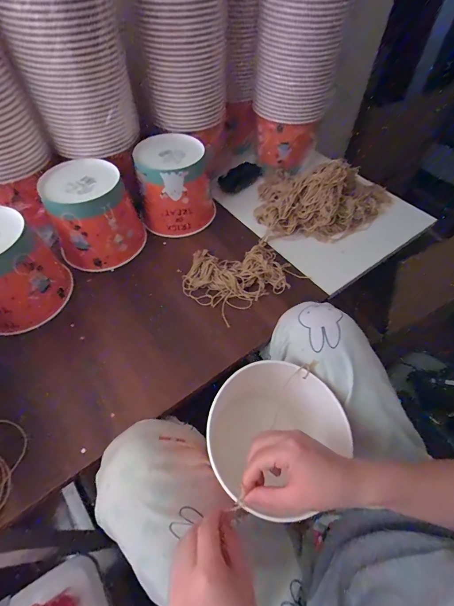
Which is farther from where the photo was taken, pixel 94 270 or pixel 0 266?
pixel 94 270

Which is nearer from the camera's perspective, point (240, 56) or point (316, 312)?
point (316, 312)

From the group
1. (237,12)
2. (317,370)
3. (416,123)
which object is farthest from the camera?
(237,12)

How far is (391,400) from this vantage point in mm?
423

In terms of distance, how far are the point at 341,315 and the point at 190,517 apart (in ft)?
0.969

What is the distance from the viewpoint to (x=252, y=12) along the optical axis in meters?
0.577

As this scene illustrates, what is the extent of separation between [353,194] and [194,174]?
0.358 meters

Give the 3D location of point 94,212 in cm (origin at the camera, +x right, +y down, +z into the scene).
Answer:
(-21.7, -14.8, 50.5)

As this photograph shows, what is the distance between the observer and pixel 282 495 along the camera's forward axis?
28.9 centimetres

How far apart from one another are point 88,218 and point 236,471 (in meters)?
0.456

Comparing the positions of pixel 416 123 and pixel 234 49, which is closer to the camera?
pixel 416 123

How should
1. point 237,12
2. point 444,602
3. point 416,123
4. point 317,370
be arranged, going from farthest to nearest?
point 237,12, point 416,123, point 317,370, point 444,602

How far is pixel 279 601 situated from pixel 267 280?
439mm

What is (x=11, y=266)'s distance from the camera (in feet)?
1.446

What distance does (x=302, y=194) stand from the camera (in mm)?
623

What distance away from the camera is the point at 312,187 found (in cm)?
62.3

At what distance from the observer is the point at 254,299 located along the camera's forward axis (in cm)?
54.6

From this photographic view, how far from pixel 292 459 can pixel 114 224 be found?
1.515ft

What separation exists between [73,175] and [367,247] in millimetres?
609

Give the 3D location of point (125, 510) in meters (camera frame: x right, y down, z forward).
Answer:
(-0.104, 0.213, 0.317)

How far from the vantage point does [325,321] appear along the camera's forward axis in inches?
15.75

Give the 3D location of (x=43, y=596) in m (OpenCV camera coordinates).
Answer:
(-0.404, 0.644, 0.676)

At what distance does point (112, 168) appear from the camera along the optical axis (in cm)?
53.7
